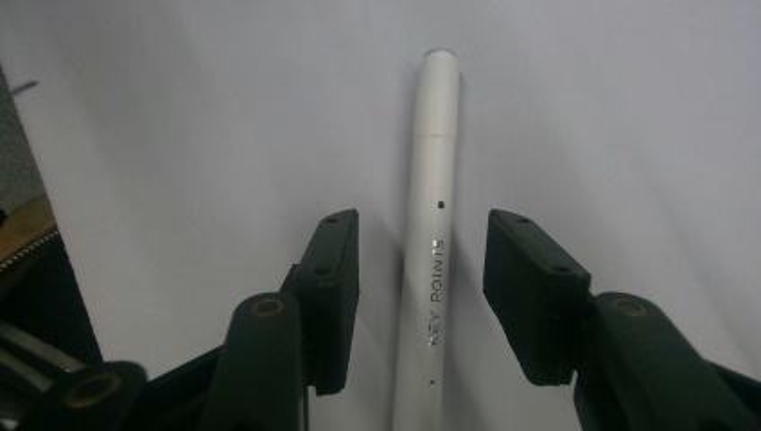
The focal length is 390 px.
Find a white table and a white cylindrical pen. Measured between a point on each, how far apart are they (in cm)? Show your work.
White table: at (630, 108), depth ≈ 12.5 cm
White cylindrical pen: at (428, 243), depth ≈ 10.8 cm
Difference across the image ≈ 8.0 cm
Depth difference = 12.5 − 10.8 = 1.7 cm
Straight-line distance = √(difference across the image² + depth difference²) = √(8.0² + 1.7²) = 8.2 cm
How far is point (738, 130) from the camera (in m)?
0.125
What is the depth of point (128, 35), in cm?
12.7
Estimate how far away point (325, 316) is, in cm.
6.7
